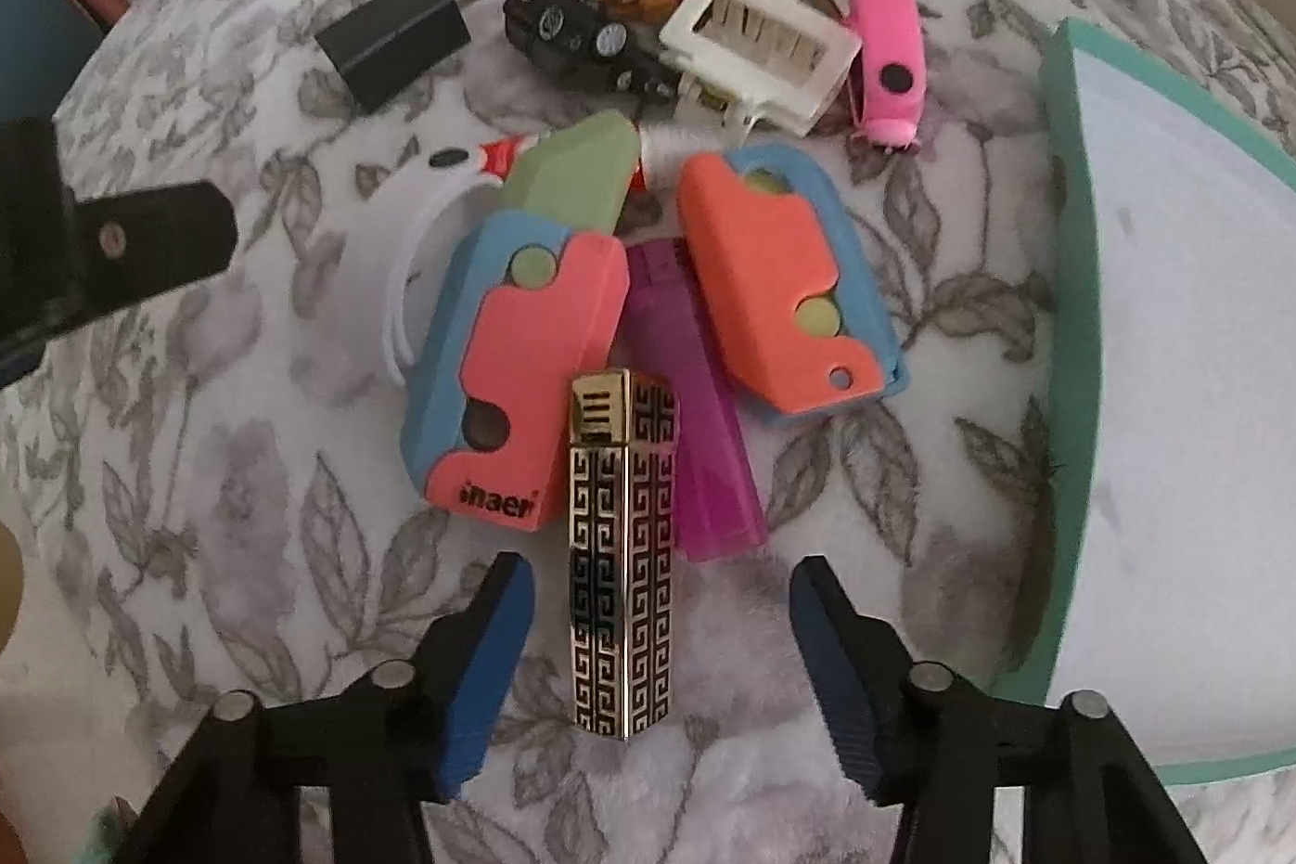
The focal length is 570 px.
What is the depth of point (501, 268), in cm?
12.1
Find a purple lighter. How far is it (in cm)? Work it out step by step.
Pixel: (693, 411)
Opposite edges: (634, 245), (732, 556)
Span in pixels = √((732 − 634)² + (556 − 245)²) = 326 px
True span ≈ 8.0 cm
Distance = focal length × true span / span in pixels = 570 × 8.0 / 326 = 14.0 cm
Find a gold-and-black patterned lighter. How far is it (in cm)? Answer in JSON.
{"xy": [623, 560], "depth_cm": 11.0}
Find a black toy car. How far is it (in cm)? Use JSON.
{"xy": [582, 31], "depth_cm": 13.6}
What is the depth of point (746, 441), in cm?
13.8
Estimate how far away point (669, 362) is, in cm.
13.5
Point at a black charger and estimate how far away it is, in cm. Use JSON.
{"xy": [391, 35], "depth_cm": 15.4}
